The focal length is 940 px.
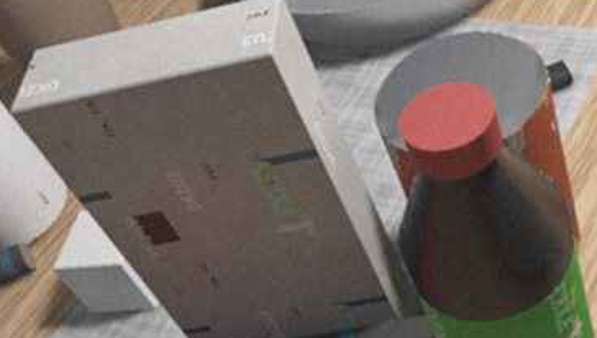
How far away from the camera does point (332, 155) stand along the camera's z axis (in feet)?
1.175

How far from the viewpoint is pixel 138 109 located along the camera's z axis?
0.334 m

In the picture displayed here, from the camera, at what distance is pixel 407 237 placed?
314 mm

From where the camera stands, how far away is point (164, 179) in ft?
1.174

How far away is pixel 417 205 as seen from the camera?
0.304m

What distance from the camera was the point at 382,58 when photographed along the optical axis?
0.598 m

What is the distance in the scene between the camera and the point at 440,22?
0.594 metres

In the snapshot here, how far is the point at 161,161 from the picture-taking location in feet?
1.153

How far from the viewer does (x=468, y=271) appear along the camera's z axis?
297 mm
